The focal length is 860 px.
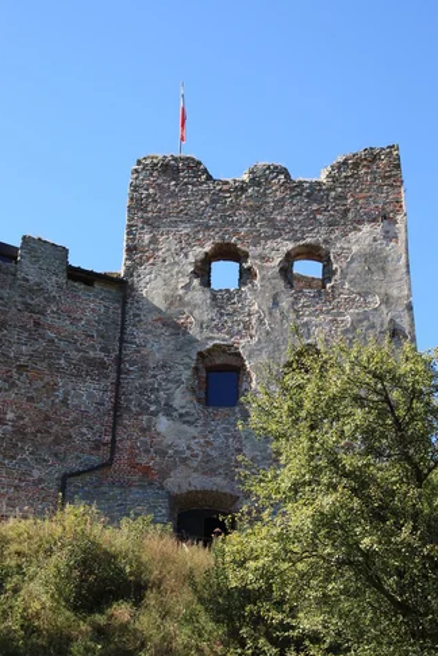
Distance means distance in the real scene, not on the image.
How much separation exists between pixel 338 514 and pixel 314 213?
12.2 meters

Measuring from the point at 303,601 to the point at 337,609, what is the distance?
66cm

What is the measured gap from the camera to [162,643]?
12.0 m

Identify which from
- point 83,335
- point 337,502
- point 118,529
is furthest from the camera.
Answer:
point 83,335

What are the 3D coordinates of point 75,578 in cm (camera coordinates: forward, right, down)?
(1288, -215, 374)

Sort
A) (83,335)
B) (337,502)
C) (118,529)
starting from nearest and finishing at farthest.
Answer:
(337,502) < (118,529) < (83,335)

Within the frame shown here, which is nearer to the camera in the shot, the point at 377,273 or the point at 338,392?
the point at 338,392

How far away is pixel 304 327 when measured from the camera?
19485 millimetres

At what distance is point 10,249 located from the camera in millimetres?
19274

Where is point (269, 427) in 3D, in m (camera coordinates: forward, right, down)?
(11.60, 0.68, 1.34)

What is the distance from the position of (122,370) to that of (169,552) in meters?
5.56

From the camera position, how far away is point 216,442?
18140 mm

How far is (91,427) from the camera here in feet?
59.2

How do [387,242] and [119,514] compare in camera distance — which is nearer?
[119,514]

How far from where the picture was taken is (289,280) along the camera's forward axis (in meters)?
20.3

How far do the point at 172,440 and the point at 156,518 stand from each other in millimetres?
1845

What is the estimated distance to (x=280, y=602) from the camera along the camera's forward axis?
12.7 meters

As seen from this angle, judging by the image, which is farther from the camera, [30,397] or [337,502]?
[30,397]

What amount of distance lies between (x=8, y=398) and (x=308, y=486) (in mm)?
8947

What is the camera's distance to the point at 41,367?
1810 cm

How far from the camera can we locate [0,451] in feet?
55.4

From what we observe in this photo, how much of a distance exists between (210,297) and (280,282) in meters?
1.68

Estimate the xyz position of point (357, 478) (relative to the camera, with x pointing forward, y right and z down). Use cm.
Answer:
(1017, 164, 179)
